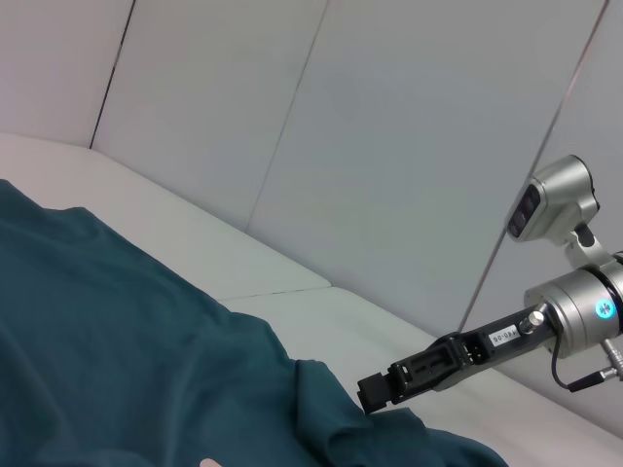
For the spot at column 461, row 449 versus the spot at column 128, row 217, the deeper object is the spot at column 128, row 217.
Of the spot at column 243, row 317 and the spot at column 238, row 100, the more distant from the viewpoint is the spot at column 238, row 100.
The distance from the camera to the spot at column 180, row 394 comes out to 382 mm.
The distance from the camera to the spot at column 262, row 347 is 523 mm.
